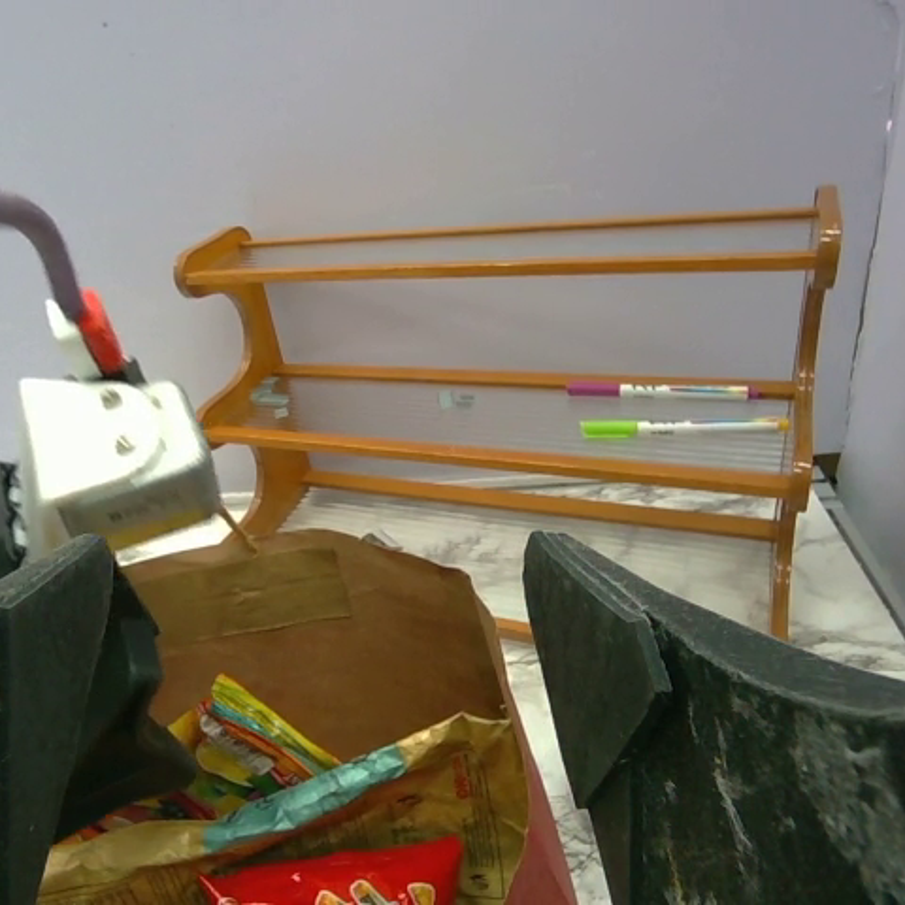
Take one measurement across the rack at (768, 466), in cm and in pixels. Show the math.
Actual span ≈ 48.6 cm
Edge pixels: (246, 340), (811, 412)
Span in the image = √((811 − 246)² + (412 − 340)²) = 570 px
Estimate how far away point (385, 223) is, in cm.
68.9
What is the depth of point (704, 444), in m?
0.52
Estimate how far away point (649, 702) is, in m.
0.09
